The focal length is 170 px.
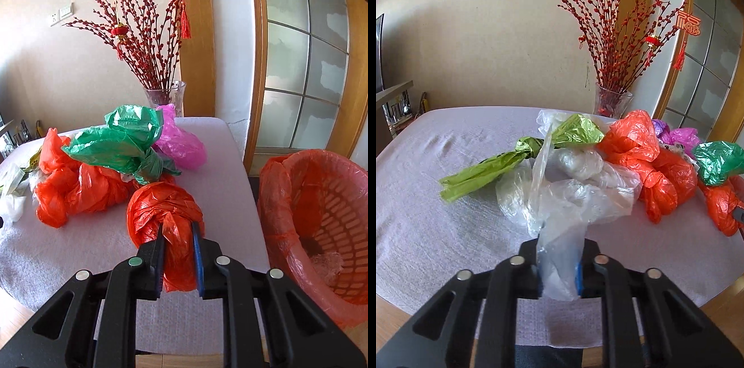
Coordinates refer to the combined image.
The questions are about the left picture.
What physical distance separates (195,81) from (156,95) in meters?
0.361

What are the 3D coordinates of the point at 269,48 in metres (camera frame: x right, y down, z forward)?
(0.559, -0.864, 0.768)

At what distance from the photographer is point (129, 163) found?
0.123 m

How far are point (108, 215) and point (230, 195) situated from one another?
0.146 metres

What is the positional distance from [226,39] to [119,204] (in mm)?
820

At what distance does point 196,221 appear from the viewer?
4.55 inches

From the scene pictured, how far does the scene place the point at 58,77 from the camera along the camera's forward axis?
65.7cm

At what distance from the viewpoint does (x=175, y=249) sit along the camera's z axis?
0.326 feet

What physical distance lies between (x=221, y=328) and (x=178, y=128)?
21.2cm

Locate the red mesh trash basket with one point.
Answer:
[333,226]

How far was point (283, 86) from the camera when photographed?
0.948m

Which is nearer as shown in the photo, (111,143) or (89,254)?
(111,143)

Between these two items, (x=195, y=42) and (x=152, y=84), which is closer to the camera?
(x=152, y=84)

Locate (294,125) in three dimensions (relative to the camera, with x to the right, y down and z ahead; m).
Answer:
(0.894, -0.472, 1.157)

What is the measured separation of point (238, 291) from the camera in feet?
0.190

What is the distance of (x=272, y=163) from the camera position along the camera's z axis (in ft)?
0.731

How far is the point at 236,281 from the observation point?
0.064m

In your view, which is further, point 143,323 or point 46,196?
point 46,196

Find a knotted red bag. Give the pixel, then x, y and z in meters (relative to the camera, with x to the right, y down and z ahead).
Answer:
(166, 209), at (-0.012, 0.018, 0.121)
